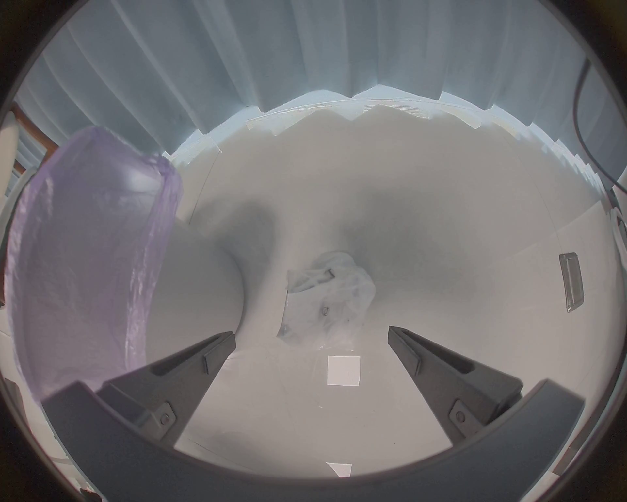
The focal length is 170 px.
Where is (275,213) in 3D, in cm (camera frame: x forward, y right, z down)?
(27.5, -6.2, -6.4)

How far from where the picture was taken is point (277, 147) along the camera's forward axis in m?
0.344

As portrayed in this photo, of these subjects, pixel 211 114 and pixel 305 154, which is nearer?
pixel 305 154

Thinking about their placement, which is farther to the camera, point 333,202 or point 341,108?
point 341,108

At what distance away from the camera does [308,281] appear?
0.129 meters

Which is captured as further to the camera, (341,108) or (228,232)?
(341,108)

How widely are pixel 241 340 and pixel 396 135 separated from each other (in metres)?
0.469

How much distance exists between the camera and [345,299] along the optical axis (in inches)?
6.08

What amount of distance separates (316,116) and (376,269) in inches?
16.21

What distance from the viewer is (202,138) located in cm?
45.9

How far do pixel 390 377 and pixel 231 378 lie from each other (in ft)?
0.715

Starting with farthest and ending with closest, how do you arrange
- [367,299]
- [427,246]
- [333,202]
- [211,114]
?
[211,114] → [333,202] → [427,246] → [367,299]

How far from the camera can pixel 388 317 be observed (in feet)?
0.617

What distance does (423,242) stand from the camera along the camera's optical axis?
20.9 centimetres

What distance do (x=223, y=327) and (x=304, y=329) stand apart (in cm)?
11.7

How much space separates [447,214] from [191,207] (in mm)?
513

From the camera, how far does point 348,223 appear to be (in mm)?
242

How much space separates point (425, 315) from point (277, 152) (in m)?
0.402

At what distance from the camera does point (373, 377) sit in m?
0.166

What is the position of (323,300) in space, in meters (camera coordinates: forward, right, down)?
(0.138, 0.009, 0.041)

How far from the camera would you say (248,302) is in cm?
23.0

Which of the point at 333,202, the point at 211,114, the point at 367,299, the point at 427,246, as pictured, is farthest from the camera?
the point at 211,114

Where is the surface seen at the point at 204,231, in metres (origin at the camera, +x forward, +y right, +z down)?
(0.297, -0.212, -0.040)
